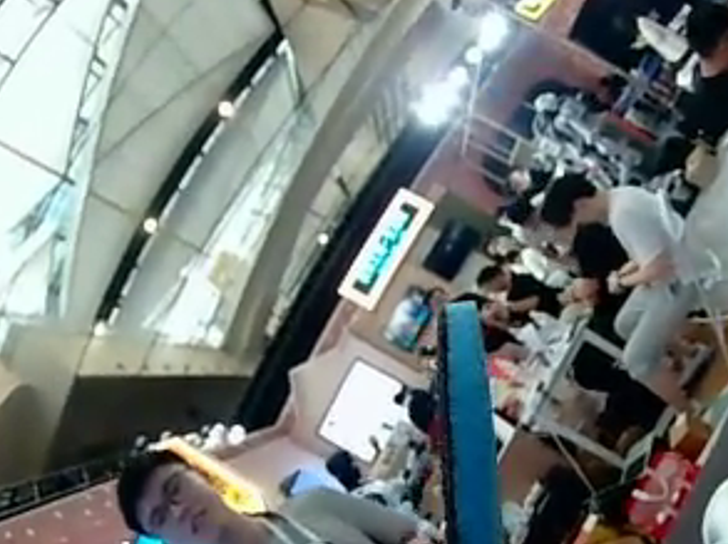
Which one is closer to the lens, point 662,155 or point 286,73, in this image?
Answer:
point 662,155
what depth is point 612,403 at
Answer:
around 7.8 feet
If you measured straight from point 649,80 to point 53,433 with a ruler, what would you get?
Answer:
around 25.2 feet
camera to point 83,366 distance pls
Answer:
around 17.5 feet
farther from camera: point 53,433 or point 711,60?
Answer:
point 53,433
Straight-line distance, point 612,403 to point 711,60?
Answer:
around 5.8 feet
